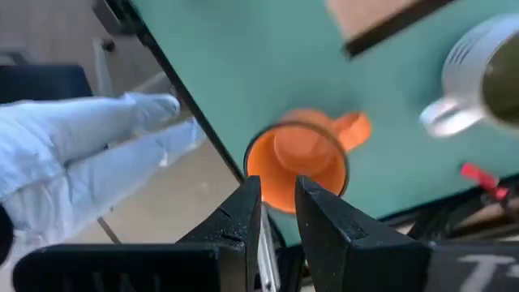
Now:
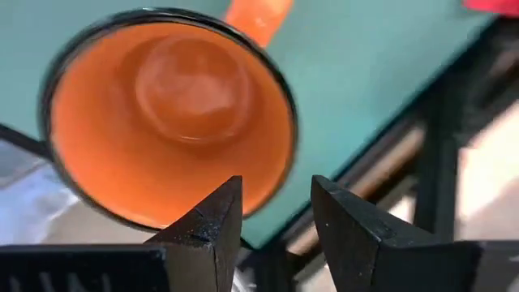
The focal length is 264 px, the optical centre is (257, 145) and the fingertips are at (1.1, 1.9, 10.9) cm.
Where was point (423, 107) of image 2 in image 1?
[423, 213]
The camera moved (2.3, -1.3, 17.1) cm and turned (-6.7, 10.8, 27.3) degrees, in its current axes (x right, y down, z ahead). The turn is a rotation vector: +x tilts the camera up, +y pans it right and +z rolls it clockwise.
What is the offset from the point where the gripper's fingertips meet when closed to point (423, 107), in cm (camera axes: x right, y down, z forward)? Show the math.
In image 1: (423, 213)
Lens distortion: small
Corrected for the turn = (423, 213) rotated by (6.7, -10.8, -27.3) degrees = (365, 113)
Parallax in x = 365 − 423 = -58 px
Pixels from centre = 365 − 257 = 108 px
Depth = (focal length × move right − pixels from centre × move ahead) / parallax = (264 × 2.3 − 108 × 17.1) / (-58) = (607.2 − 1846.8) / (-58) = -1239.6 / (-58) = 21.4 cm
Right of the camera = (x − centre x) × depth / focal length = (423 − 257) × 21.4 / 264 = 13.5 cm
Down from the camera = (y − centre y) × depth / focal length = (107 − 145) × 21.4 / 264 = -3.1 cm
Offset = (right, down, depth) − fingertips = (13.5, -3.1, 21.4) − (1.1, 1.9, 10.9) = (12.4, -5.0, 10.5) cm
Is that point where the fingertips would close? no
